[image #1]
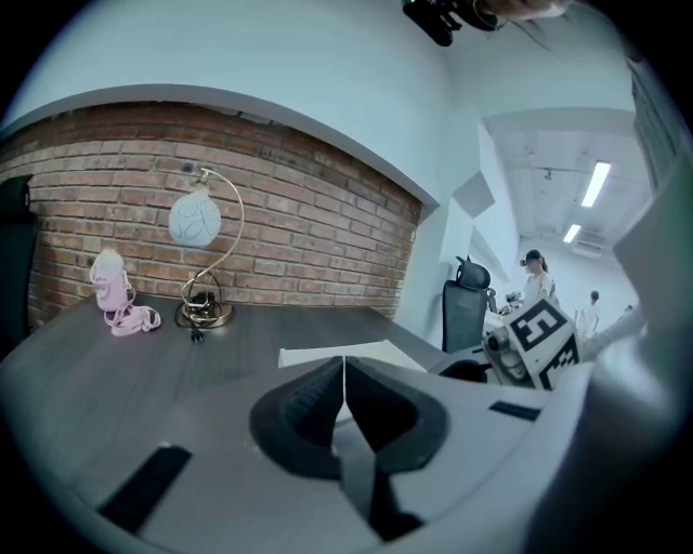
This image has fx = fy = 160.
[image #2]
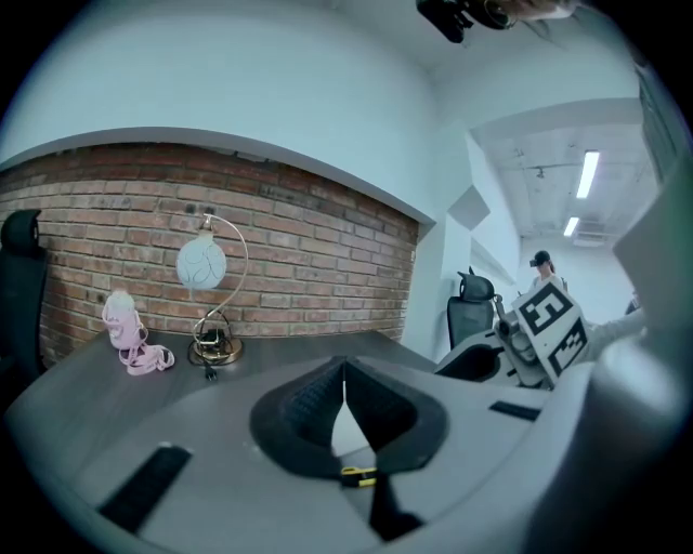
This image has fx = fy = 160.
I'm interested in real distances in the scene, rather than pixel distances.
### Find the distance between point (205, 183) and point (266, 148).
0.251 m

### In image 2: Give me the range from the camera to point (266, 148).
0.425 m

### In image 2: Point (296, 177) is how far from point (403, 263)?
0.722 m

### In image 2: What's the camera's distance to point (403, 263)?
0.939 m

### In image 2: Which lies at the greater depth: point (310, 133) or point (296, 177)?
point (296, 177)

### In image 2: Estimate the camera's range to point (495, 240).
1.563 m

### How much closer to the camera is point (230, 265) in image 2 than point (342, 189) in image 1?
0.149 m

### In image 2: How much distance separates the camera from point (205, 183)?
0.419 m

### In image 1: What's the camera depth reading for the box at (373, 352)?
0.334 m

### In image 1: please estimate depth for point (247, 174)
0.454 m

